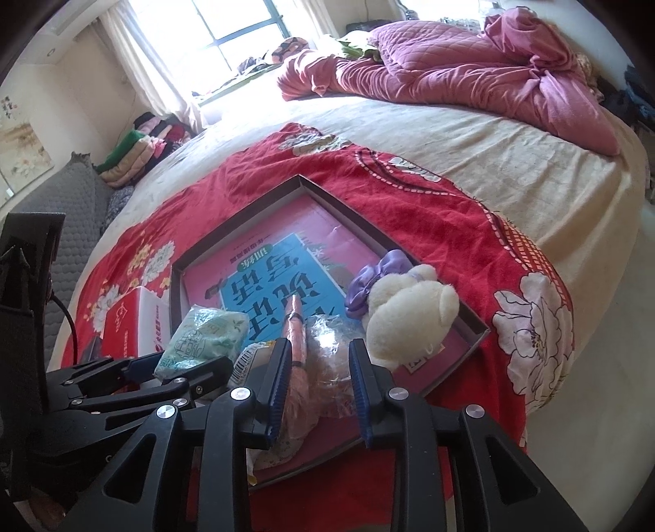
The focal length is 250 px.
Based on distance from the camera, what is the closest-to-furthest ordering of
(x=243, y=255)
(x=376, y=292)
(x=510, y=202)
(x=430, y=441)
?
(x=430, y=441) → (x=376, y=292) → (x=510, y=202) → (x=243, y=255)

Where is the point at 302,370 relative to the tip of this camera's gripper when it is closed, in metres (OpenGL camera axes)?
(-0.012, -0.012, -0.002)

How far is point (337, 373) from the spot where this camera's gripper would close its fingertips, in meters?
0.02

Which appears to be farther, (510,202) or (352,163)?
(352,163)

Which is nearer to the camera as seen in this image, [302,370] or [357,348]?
[357,348]

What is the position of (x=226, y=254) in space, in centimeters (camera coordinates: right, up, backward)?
(-12.7, 3.5, -31.8)

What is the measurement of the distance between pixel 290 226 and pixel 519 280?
0.26 metres

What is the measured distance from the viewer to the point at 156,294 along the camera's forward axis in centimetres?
33.9

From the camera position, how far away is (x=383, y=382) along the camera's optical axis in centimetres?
8.6

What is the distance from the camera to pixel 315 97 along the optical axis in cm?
79.3

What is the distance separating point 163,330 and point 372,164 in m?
0.32

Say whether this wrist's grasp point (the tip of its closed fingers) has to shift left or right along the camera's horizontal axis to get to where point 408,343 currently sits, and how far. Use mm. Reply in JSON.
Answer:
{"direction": "right", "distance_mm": 43}

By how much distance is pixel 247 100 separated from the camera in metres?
2.16

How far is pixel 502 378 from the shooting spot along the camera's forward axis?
132mm

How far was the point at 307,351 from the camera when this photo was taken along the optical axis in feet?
0.48

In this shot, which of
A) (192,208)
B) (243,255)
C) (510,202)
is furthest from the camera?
(192,208)

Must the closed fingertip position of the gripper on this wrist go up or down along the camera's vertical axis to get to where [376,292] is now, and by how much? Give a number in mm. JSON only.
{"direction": "up", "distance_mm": 29}

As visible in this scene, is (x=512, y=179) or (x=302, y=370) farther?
(x=512, y=179)

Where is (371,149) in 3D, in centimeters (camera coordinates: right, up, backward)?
(8.0, 21.6, -37.3)

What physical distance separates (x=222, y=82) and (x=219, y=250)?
3239 millimetres

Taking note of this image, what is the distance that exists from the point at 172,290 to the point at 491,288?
0.34 m

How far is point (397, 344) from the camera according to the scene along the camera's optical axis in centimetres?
12.3

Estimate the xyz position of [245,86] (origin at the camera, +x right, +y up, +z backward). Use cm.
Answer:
(-83.4, 210.0, -205.9)

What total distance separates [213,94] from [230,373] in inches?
121.01

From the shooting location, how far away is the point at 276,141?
541mm

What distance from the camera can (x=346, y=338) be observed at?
0.512 ft

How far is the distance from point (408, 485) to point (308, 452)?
0.13 m
